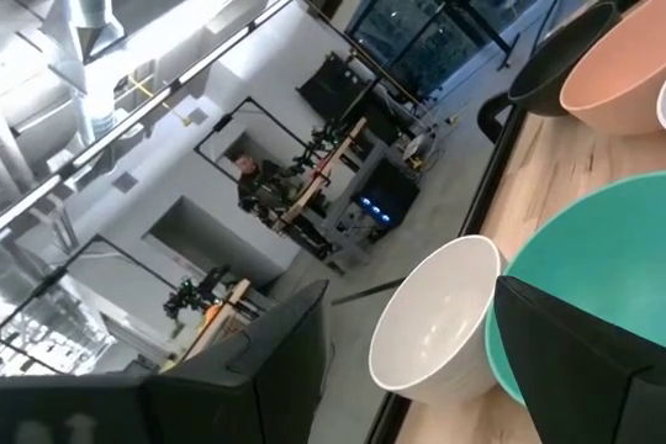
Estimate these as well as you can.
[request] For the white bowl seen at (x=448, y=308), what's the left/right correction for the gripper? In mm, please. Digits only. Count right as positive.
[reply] +62
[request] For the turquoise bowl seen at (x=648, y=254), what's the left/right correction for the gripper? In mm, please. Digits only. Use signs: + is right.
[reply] +160
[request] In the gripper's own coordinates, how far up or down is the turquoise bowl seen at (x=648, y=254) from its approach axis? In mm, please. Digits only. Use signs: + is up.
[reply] -46
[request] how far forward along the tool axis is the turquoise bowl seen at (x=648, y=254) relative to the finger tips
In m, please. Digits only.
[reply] 0.130
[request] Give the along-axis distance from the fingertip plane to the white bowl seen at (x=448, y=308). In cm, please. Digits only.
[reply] 24.5
